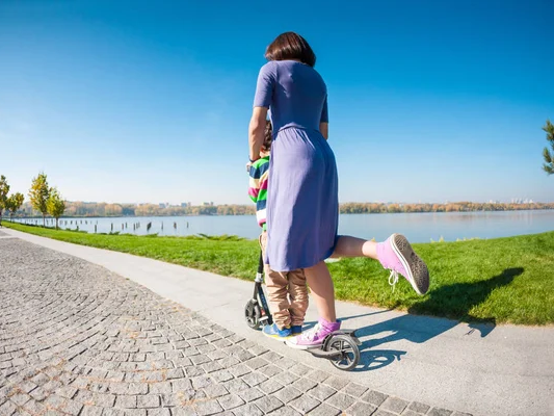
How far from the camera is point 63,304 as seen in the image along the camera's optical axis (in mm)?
3807

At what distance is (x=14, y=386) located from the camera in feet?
6.35

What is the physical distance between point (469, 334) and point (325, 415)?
164cm

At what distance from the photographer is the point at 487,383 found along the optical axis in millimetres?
1877

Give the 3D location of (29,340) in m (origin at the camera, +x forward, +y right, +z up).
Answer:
(2.67, -2.19, -1.17)

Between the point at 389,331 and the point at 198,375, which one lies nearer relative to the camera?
the point at 198,375

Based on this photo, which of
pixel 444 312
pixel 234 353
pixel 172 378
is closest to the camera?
pixel 172 378

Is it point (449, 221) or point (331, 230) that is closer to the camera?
point (331, 230)

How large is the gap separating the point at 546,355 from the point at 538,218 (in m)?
27.3

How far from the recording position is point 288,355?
7.78 ft

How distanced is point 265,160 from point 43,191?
132ft

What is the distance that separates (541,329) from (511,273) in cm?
184

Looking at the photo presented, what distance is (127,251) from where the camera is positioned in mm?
9524

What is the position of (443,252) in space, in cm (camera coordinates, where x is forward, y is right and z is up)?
(646, 354, -94)

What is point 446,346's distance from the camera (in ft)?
7.78

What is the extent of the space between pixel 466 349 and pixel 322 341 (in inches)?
43.5

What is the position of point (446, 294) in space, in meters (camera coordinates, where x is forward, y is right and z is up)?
(3.49, 1.95, -1.00)

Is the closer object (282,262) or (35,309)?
(282,262)

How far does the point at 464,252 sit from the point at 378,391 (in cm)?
534

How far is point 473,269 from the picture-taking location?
14.8ft

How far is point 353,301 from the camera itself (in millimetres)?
3699

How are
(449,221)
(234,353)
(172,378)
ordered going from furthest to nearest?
(449,221) > (234,353) > (172,378)

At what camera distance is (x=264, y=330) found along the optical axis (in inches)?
103
